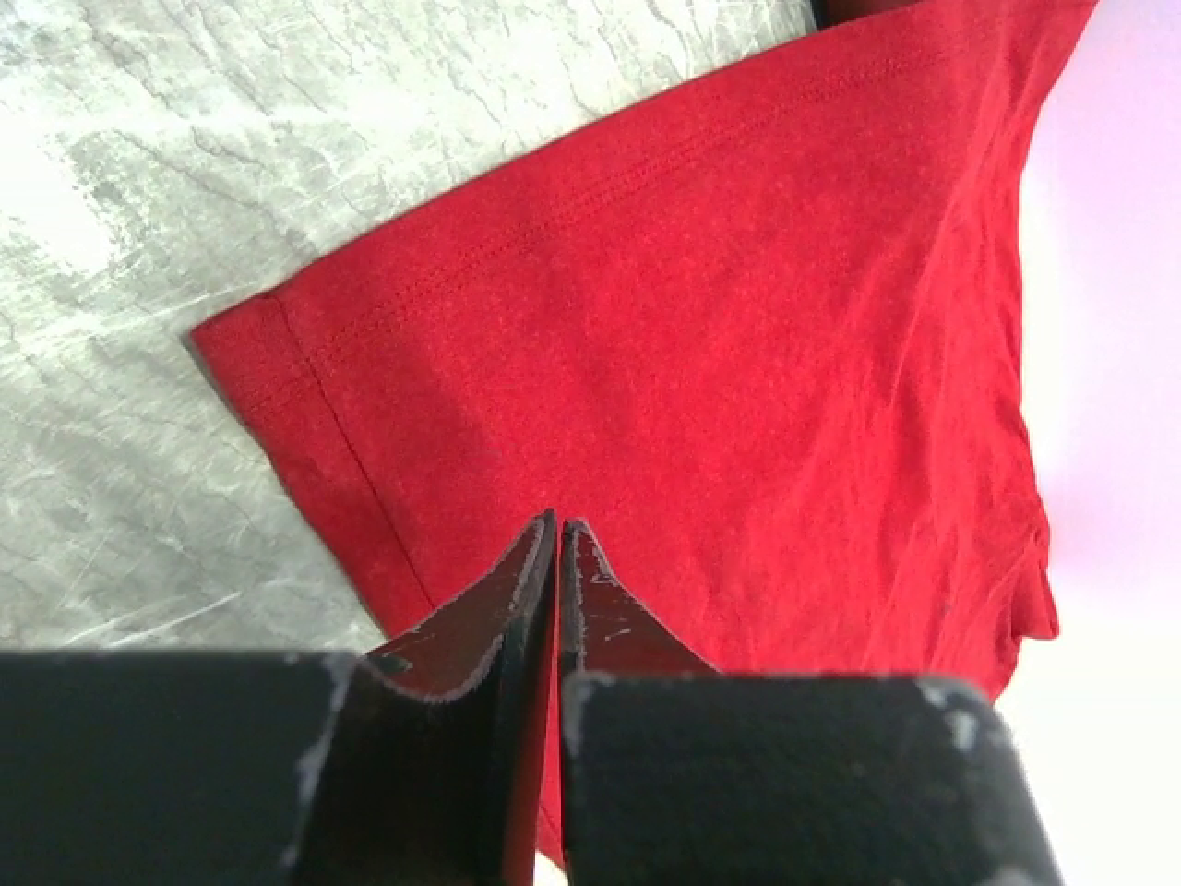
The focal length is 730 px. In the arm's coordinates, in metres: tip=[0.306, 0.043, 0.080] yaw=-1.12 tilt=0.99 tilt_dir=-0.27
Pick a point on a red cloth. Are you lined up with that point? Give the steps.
Red cloth: at (715, 327)
Going straight down, the gripper lands at: (389, 474)
Error right in the picture ≈ 0.134 m
Error up in the picture ≈ 0.038 m
Picture right, in the arm's axes = (cos(yaw), sin(yaw)) = (cos(-1.12), sin(-1.12)) = (0.436, -0.900)
Picture up, in the arm's axes = (-sin(yaw), cos(yaw)) = (0.900, 0.436)
Move = error right × picture right + error up × picture up = 0.134 × (0.436, -0.900) + 0.038 × (0.900, 0.436) = (0.093, -0.104) m
New position = tip + move = (0.306, 0.043) + (0.093, -0.104) = (0.399, -0.061) m
Length of the move = √(0.093² + (-0.104)²) = 0.140 m
Lined up (within 0.02 m)? 0.140 ≥ 0.02, so no
